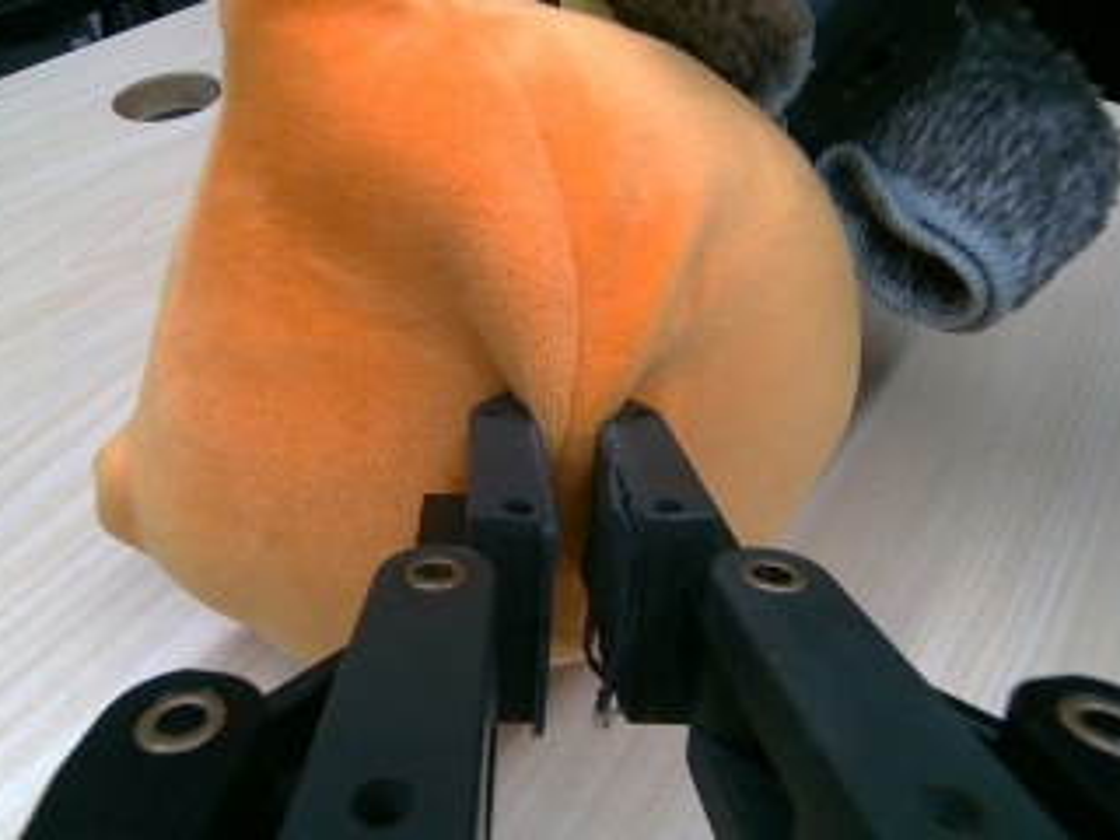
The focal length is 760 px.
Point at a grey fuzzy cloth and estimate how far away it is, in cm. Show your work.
Pixel: (974, 183)
Opposite edges: (897, 106), (1061, 263)
Apparent size = √((1061 − 897)² + (263 − 106)²) = 227 px
True size ≈ 4.1 cm
Depth = focal length × true size / apparent size = 760 × 4.1 / 227 = 13.7 cm
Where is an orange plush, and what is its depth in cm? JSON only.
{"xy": [505, 211], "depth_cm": 8.9}
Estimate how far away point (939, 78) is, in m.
0.14
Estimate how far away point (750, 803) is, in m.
0.07
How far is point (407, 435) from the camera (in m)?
0.10
